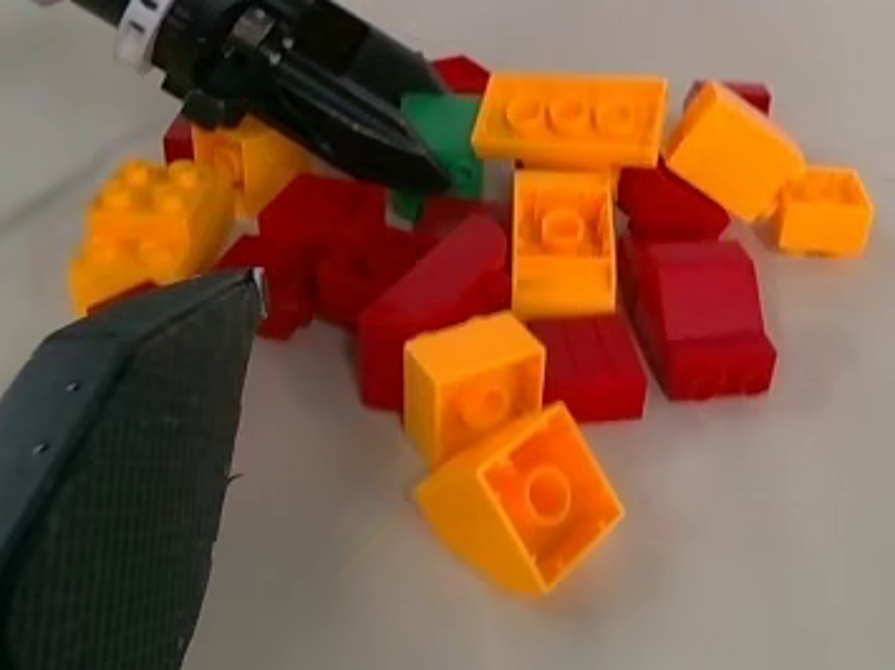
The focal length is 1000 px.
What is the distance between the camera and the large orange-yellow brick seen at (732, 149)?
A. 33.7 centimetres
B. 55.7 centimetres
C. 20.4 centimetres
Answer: A
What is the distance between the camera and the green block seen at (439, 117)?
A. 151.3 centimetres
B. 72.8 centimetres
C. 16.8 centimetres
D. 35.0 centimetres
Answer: D
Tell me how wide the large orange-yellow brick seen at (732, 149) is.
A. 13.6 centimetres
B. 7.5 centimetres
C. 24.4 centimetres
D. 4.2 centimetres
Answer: D
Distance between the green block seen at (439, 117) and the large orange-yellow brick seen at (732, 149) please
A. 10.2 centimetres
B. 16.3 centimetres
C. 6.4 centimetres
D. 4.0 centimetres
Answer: A
